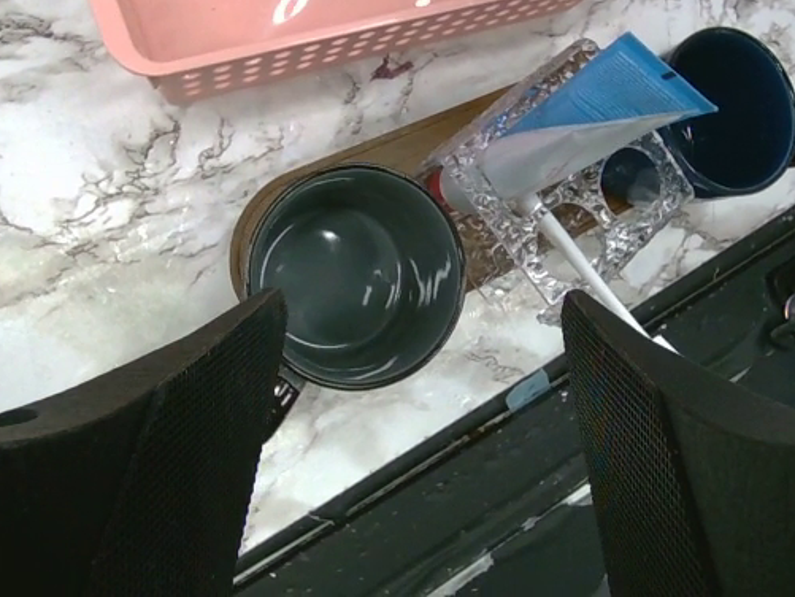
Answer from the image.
Give a pixel on the blue cup, and its distance along the optical axis in cm.

(732, 105), 36.5 cm

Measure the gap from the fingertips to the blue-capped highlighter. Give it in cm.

The camera can't see the blue-capped highlighter from here.

At which pixel can you see a white toothbrush, and how far away, in cm?

(575, 256), 28.5 cm

In gripper-forward terms, how far away is the dark grey cup from the tips in cm?

10.9 cm.

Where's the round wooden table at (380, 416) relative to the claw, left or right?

I can't answer that: there isn't a round wooden table in the photo.

